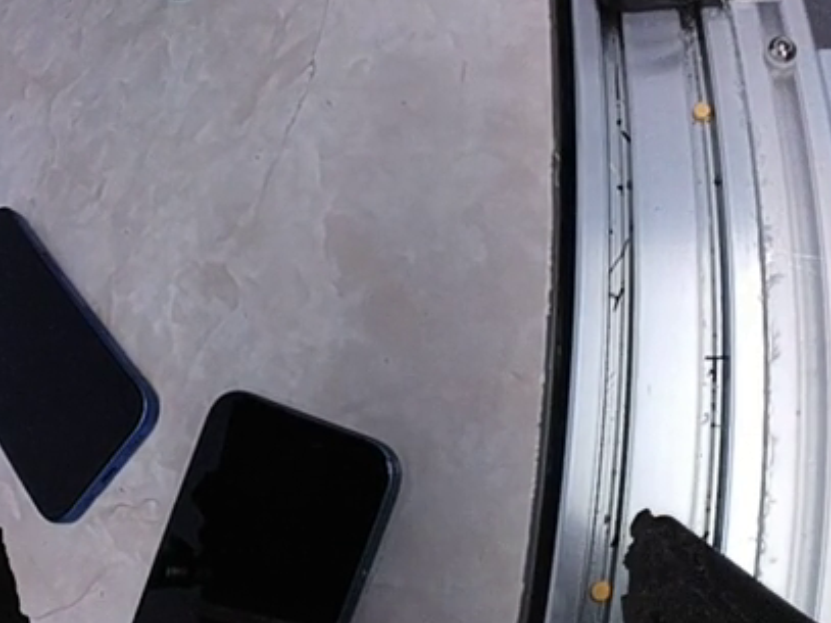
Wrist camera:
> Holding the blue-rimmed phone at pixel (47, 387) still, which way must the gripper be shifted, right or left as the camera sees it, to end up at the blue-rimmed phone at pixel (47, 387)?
left
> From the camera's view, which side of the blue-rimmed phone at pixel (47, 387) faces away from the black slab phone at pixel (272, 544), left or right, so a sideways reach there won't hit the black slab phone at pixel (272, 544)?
left
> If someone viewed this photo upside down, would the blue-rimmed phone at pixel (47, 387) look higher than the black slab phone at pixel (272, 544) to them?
no
